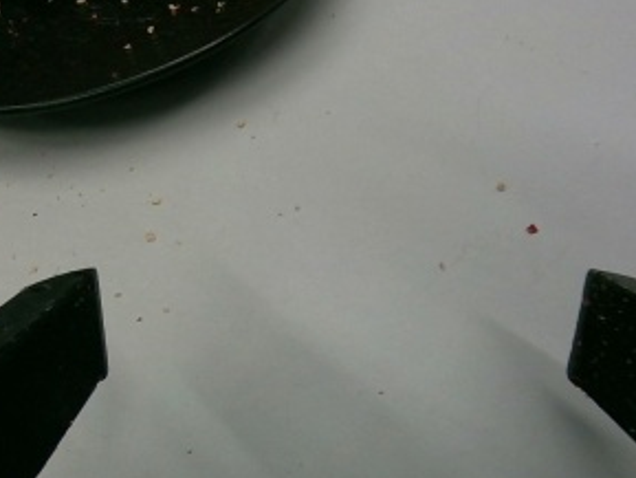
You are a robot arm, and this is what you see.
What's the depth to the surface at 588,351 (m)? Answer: 0.082 meters
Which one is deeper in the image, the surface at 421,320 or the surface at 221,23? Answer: The surface at 221,23
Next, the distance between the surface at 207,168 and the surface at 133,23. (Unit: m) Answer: 0.080 meters
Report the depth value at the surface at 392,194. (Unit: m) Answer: 0.139 meters
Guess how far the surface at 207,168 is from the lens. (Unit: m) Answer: 0.152 meters
